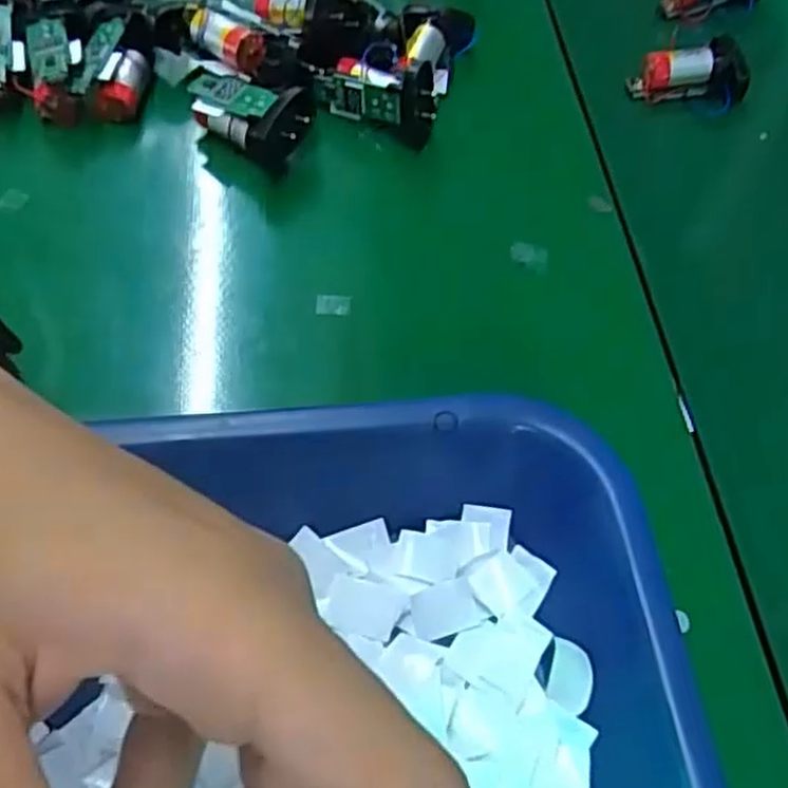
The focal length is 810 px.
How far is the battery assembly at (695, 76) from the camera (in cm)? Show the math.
Edges: (626, 80), (749, 87)
Real size ≈ 5.7 cm
Apparent size = √((749 - 626)² + (87 - 80)²) = 123 px
Distance from the camera = focal length · real size / apparent size = 810 · 5.7 / 123 = 37.5 cm
